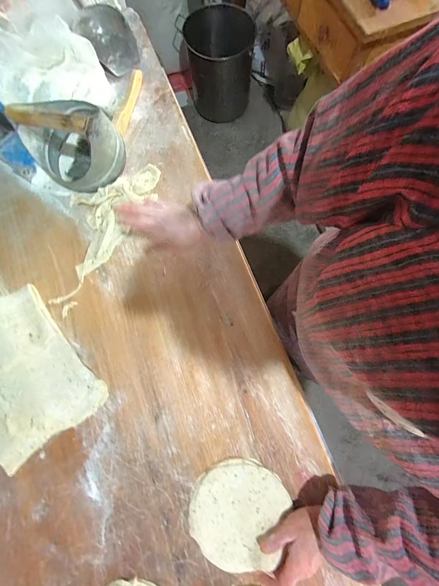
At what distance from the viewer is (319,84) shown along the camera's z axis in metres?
1.176

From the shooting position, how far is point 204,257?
0.518m

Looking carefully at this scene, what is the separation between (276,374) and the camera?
18.06 inches

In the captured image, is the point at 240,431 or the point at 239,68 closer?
the point at 240,431

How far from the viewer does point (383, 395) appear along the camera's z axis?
181 millimetres

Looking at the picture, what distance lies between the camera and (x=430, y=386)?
15.8cm

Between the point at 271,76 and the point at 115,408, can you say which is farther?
the point at 271,76

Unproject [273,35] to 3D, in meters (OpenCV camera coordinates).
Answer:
(0.334, -1.580, 1.530)

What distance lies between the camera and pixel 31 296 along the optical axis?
514 mm

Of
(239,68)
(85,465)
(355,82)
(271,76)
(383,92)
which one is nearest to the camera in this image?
(383,92)

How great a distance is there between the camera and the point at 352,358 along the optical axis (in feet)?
0.674

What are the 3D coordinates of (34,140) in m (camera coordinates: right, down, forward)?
(-0.395, -0.326, 0.536)

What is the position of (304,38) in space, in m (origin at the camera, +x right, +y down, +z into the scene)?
(0.349, -1.041, 1.017)

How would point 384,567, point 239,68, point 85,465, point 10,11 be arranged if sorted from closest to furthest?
point 384,567, point 85,465, point 10,11, point 239,68

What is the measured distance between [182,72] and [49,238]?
194.7 centimetres

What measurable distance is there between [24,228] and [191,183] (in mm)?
393

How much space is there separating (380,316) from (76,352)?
51.9cm

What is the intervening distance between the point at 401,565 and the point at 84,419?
0.511 meters

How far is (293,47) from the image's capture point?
3.560 ft

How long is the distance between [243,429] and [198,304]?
25.1cm

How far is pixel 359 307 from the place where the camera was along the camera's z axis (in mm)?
201

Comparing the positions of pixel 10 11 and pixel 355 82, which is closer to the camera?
pixel 355 82

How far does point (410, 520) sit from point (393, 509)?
0.018 m
